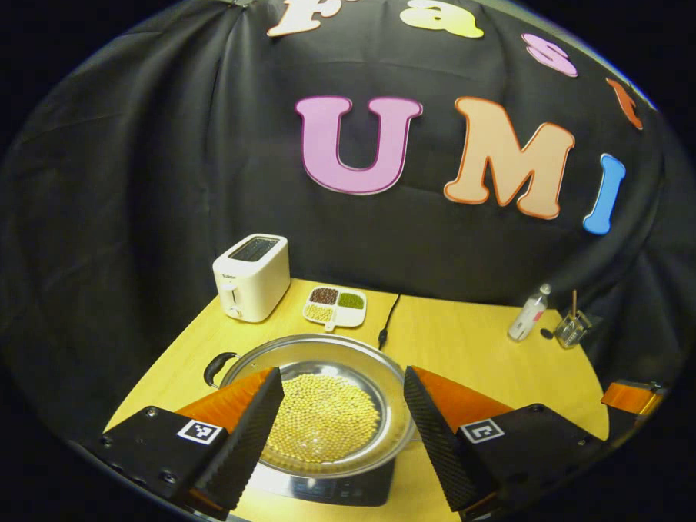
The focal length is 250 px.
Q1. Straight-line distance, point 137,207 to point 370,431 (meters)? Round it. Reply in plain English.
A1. The distance from point 137,207 to point 370,431 is 0.78 meters.

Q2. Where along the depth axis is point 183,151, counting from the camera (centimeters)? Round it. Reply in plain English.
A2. From the viewpoint of this photo, point 183,151 is 59 centimeters away.

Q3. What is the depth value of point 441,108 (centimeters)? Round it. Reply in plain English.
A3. From where the picture was taken, point 441,108 is about 49 centimeters away.

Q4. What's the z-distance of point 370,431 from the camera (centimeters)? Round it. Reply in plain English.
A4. In camera coordinates, point 370,431 has a depth of 29 centimeters.

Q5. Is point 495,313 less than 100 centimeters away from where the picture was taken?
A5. Yes

